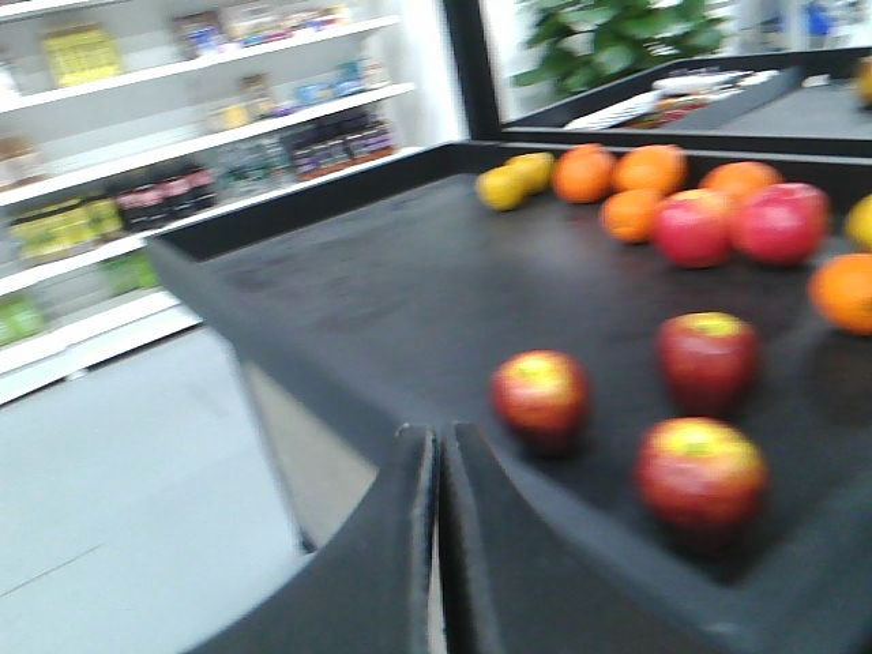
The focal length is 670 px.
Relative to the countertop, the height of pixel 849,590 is 0.078 metres.
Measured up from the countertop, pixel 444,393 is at 0.000 metres.
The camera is 0.368 metres above the countertop.
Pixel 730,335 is 0.082 metres above the countertop.
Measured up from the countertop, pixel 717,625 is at 0.078 metres.
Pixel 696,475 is 0.076 metres above the countertop.
